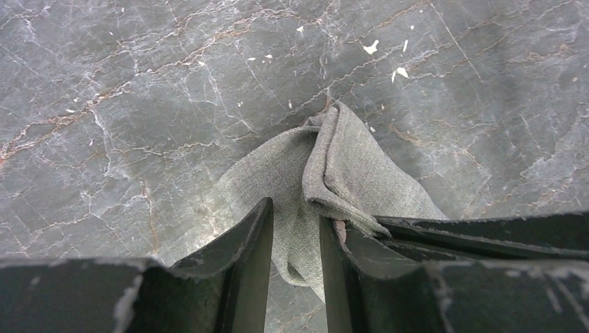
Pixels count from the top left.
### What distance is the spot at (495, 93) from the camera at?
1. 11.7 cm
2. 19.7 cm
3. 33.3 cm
2

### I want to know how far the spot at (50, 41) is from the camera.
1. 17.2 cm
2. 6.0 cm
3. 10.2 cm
1

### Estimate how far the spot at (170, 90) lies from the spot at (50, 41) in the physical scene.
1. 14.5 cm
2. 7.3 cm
2

